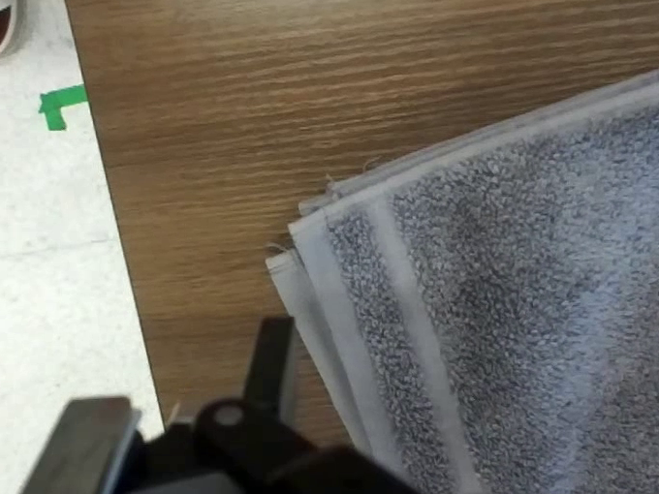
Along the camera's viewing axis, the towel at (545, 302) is 27.6 cm out.
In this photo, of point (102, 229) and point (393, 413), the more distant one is point (102, 229).
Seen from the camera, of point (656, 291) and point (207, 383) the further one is point (207, 383).
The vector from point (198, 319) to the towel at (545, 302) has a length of 14.8 cm.
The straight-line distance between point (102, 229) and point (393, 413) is 83.8 cm.
